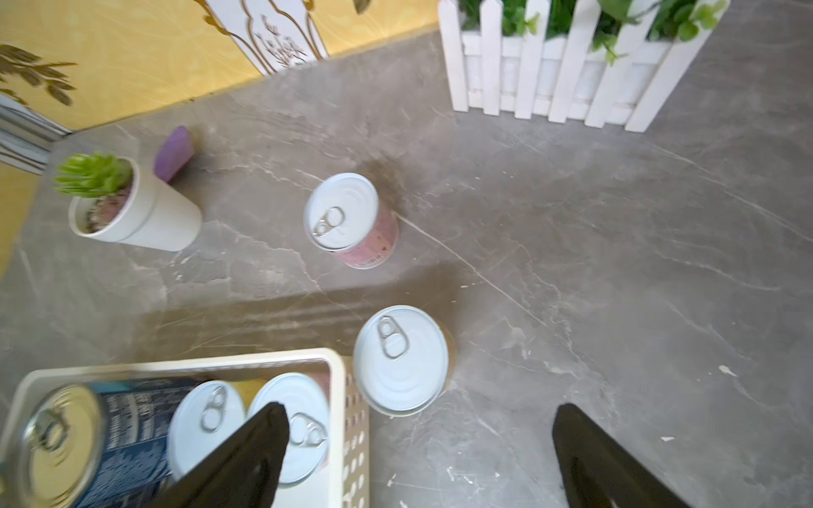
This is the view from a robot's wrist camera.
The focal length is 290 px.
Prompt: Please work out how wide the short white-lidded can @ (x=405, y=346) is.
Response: Probably around 3.1in.

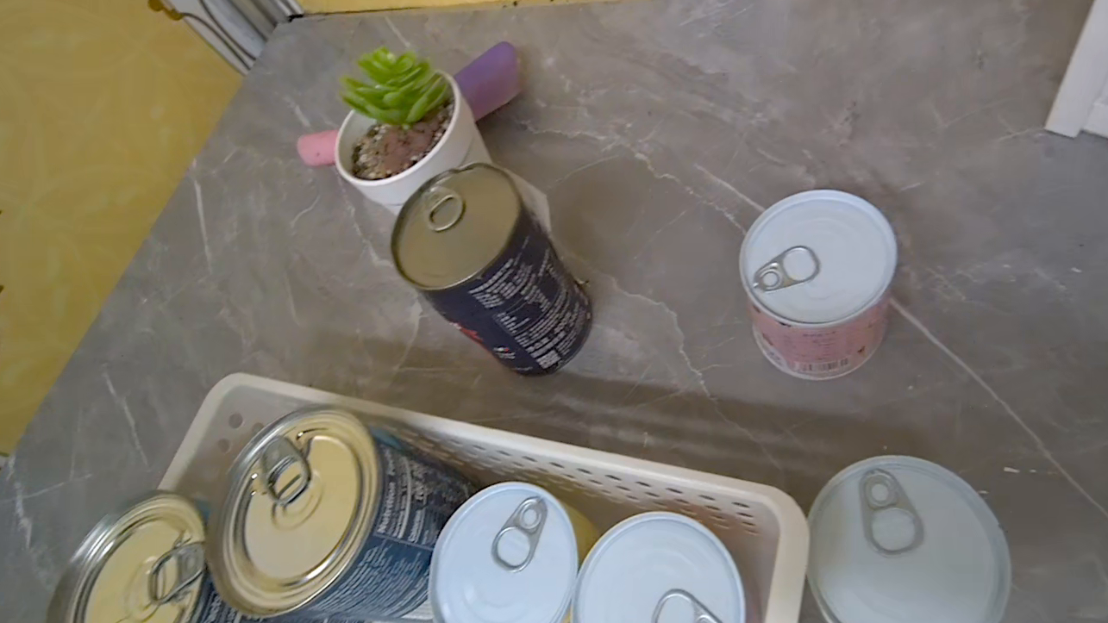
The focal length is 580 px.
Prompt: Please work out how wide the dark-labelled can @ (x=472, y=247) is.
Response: Probably around 2.7in.

